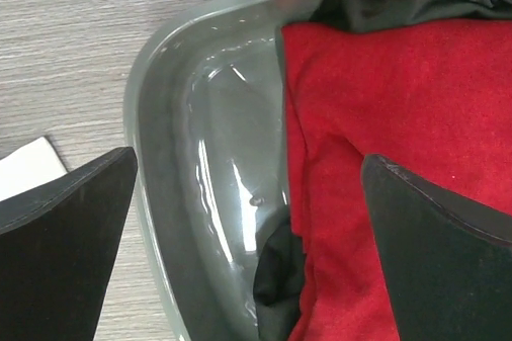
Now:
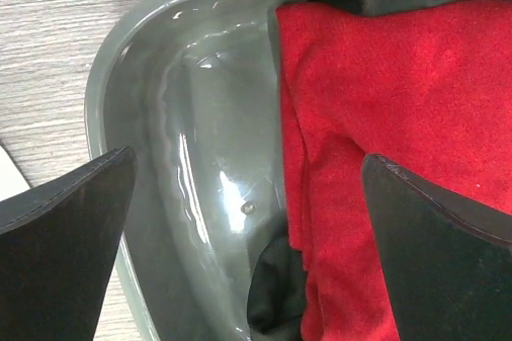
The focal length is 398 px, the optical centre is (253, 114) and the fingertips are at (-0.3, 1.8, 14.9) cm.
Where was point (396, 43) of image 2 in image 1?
[380, 55]
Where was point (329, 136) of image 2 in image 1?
[326, 135]
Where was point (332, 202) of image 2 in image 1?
[328, 193]
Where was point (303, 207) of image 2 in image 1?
[303, 198]
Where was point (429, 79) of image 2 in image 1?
[410, 86]
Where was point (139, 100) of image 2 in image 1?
[166, 103]
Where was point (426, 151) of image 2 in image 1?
[408, 147]
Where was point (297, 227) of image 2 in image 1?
[298, 215]
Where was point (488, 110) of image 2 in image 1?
[460, 112]
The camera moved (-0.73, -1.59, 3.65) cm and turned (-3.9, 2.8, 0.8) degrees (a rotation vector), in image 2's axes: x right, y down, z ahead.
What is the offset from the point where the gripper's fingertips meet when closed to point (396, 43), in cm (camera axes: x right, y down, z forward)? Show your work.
Same point in image 1: (380, 55)
Lens distortion: small
Corrected for the turn = (380, 55) rotated by (3.9, -2.8, -0.8) degrees = (359, 26)
Parallax in x = 359 − 396 = -37 px
Pixels from centre = 359 − 253 = 106 px
Depth = (focal length × move right − pixels from centre × move ahead) ÷ parallax = (398 × (-0.73) − 106 × 3.65) ÷ (-37) = (-290.54 − 386.9) ÷ (-37) = -677.44 ÷ (-37) = 18.3 cm
Right of the camera = (x − centre x) × depth ÷ focal length = (396 − 253) × 18.3 ÷ 398 = 6.6 cm
Down from the camera = (y − centre y) × depth ÷ focal length = (43 − 114) × 18.3 ÷ 398 = -3.3 cm
Offset = (right, down, depth) − fingertips = (6.6, -3.3, 18.3) − (-0.3, 1.8, 14.9) = (6.9, -5.1, 3.4) cm
Would the fingertips close on that exact spot? no
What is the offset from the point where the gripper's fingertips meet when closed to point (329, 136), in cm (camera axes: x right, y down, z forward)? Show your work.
Same point in image 1: (326, 135)
Lens distortion: small
Corrected for the turn = (326, 135) rotated by (3.9, -2.8, -0.8) degrees = (306, 107)
Parallax in y = 107 − 136 = -29 px
Pixels from centre = 107 − 114 = -7 px
Depth = (focal length × move down − pixels from centre × move ahead) ÷ parallax = (398 × (-1.59) − (-7) × 3.65) ÷ (-29) = (-632.82 − (-25.55)) ÷ (-29) = -607.27 ÷ (-29) = 20.9 cm
Right of the camera = (x − centre x) × depth ÷ focal length = (329 − 253) × 20.9 ÷ 398 = 4.0 cm
Down from the camera = (y − centre y) × depth ÷ focal length = (136 − 114) × 20.9 ÷ 398 = 1.2 cm
Offset = (right, down, depth) − fingertips = (4.0, 1.2, 20.9) − (-0.3, 1.8, 14.9) = (4.3, -0.6, 6.0) cm
Would the fingertips close on that exact spot? no
